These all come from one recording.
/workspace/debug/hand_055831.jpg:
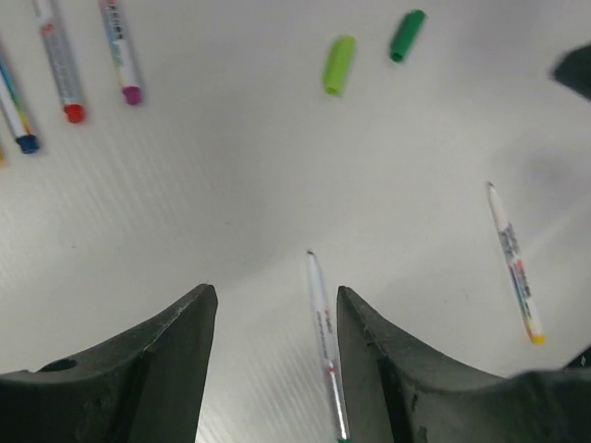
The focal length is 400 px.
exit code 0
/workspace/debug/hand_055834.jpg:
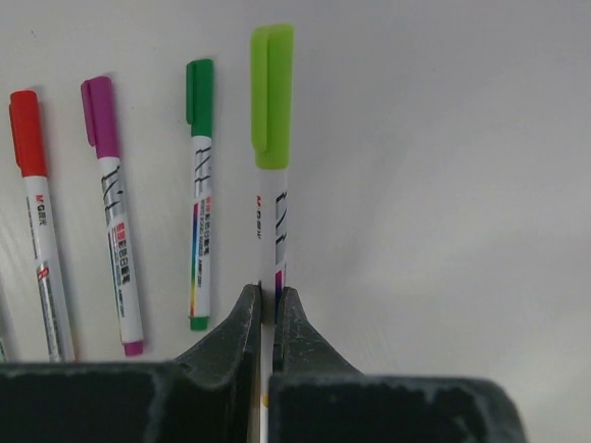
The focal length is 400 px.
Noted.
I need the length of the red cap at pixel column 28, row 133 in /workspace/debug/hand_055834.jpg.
About 0.042 m, I think.

